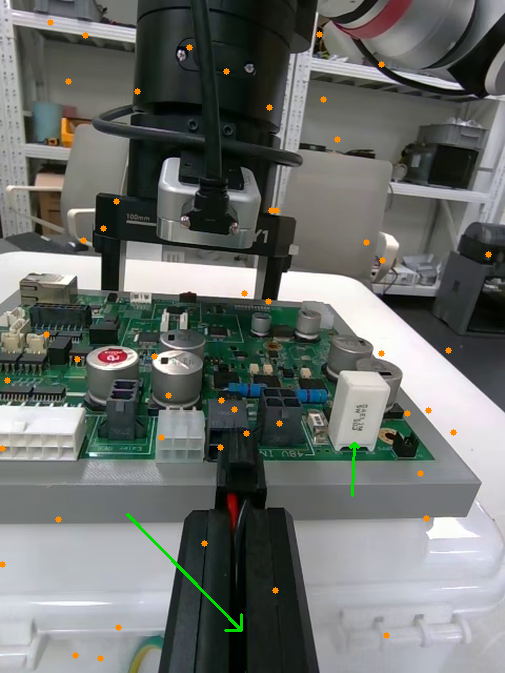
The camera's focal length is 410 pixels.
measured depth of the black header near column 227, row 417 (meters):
0.13
